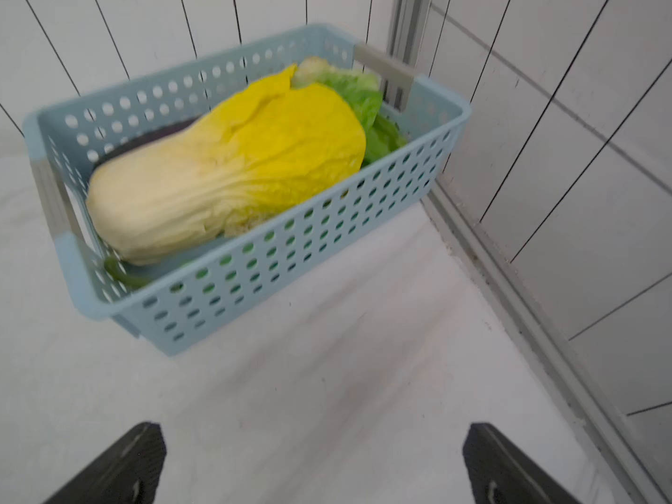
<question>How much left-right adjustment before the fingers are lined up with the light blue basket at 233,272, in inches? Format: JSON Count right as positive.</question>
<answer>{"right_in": -2.0}</answer>
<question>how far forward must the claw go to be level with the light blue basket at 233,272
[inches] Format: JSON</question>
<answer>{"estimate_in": 4.4}</answer>
